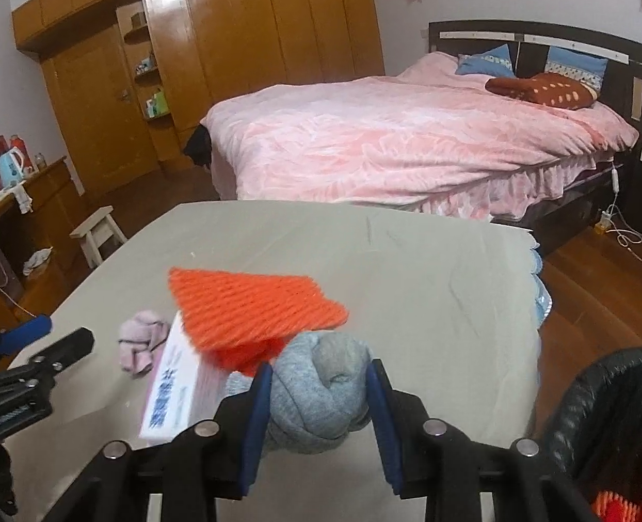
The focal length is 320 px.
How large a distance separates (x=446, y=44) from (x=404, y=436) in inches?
116.41

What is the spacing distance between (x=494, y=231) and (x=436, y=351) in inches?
7.40

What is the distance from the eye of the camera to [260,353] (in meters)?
0.21

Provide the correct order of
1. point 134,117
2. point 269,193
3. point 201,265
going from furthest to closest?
point 134,117 > point 269,193 > point 201,265

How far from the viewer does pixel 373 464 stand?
0.507ft

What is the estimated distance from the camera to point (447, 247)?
0.31 m

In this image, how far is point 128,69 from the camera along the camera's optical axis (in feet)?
8.01

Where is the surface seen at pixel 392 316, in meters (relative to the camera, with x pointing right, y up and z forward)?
(0.057, -0.044, 0.248)

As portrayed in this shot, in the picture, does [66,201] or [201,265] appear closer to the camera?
[201,265]

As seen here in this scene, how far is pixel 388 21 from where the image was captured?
2.64 m

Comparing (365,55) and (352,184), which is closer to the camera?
(352,184)

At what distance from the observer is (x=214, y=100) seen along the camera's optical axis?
2.63 metres

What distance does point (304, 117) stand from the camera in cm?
71.4

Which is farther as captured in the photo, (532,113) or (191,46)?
(191,46)

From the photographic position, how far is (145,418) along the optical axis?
14.2cm

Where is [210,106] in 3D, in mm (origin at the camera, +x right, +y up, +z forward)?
(-1040, 1491, 2639)

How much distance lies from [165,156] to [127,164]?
594mm

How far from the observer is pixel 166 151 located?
2.87 meters

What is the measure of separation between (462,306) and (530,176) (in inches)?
30.44

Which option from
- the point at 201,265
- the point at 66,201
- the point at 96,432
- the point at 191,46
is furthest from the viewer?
the point at 191,46

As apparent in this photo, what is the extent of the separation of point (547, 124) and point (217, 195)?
1956mm

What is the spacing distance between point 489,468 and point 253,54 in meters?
3.29

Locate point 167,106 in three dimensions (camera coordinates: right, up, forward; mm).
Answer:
(-1419, 1478, 2480)
